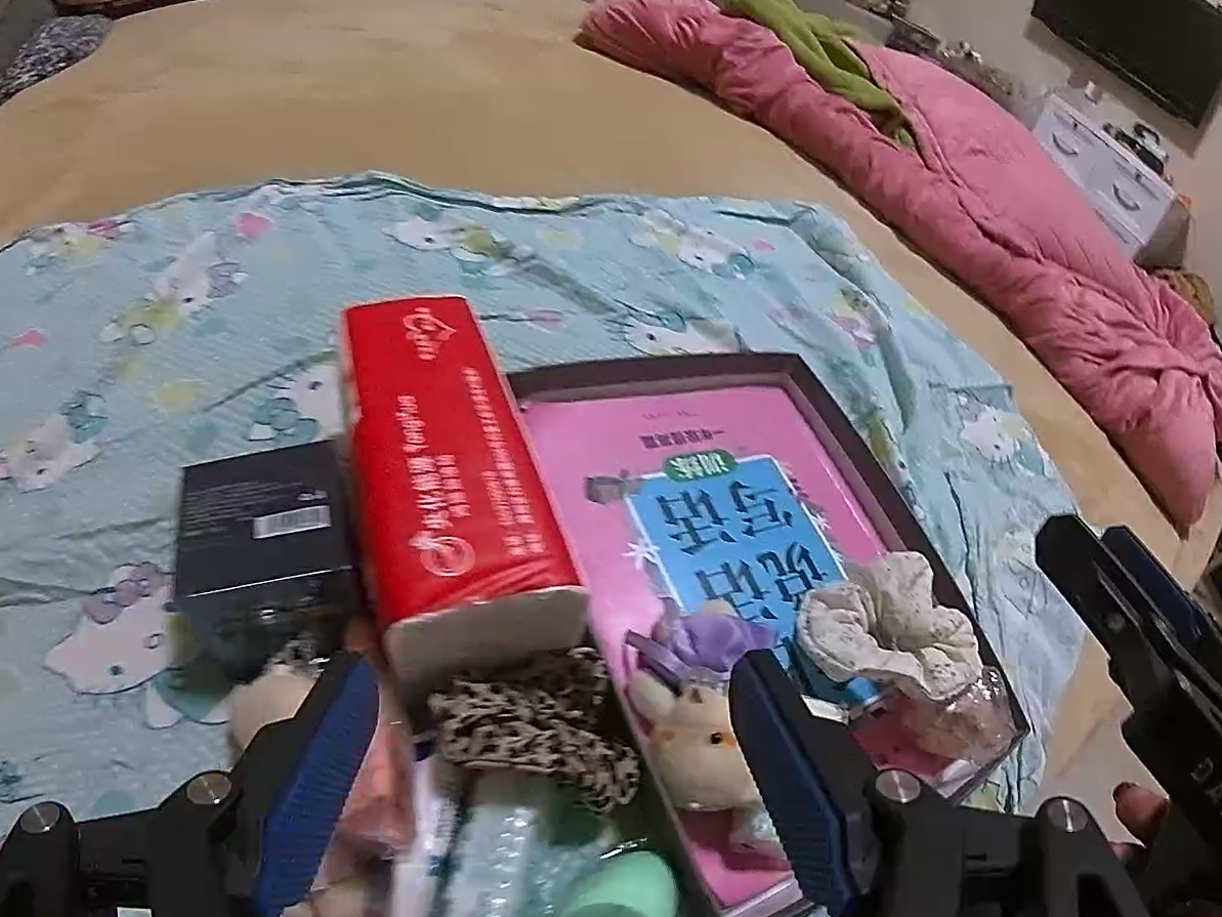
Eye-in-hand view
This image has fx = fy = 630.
[request] Would a leftward swipe starting at the plush toy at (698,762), as seen by the camera, head toward the red-and-white tissue pack? Answer in JSON.
[reply] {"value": "yes"}
[request] If you walked around to the far side and faced the camera, would the red-and-white tissue pack be on your left or right relative to the plush toy? Answer in JSON.
[reply] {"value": "right"}
[request] If someone viewed this photo upside down, would the red-and-white tissue pack look lower than the plush toy to them? Answer in JSON.
[reply] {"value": "yes"}
